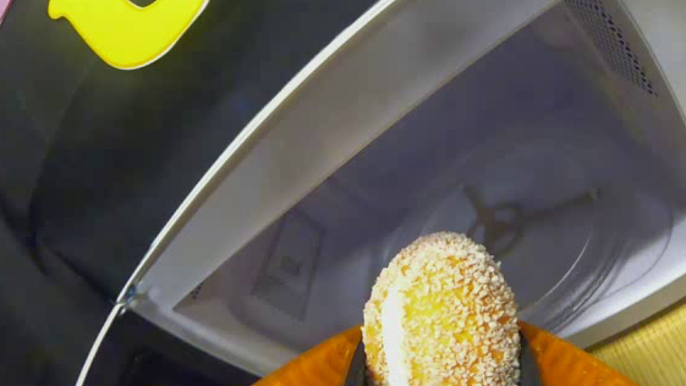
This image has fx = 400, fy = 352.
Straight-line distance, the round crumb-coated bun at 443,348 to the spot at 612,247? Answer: approximately 6.2 in
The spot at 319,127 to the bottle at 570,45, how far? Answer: I don't see the bottle anywhere in the frame.
